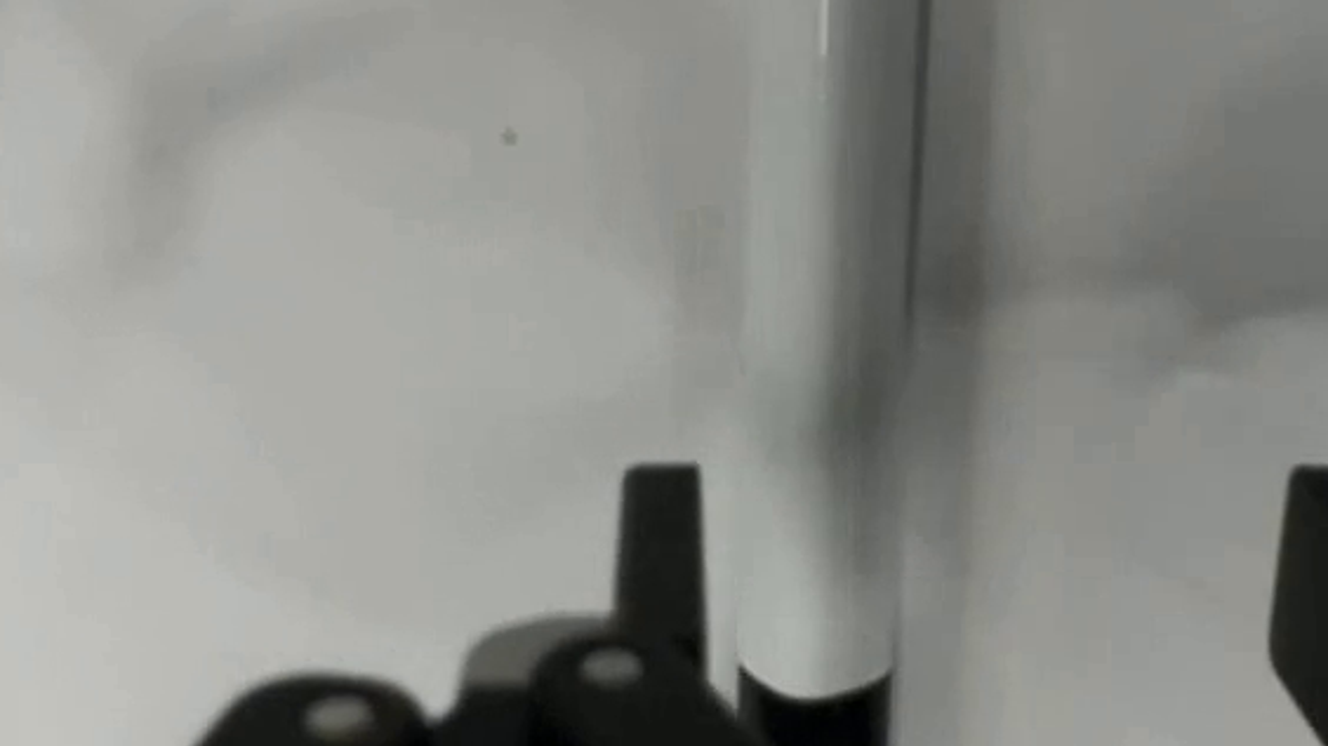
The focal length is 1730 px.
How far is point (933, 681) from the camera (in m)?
0.236
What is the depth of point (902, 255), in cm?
20.6
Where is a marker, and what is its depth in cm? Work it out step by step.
Position in the image: (841, 24)
Edges: (744, 290), (909, 298)
Size in the image = √((909 − 744)² + (298 − 290)²) = 165 px
Actual size ≈ 2.0 cm
Distance from the camera = focal length × actual size ÷ size in the image = 1730 × 2.0 ÷ 165 = 21.0 cm
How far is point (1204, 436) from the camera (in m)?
0.218
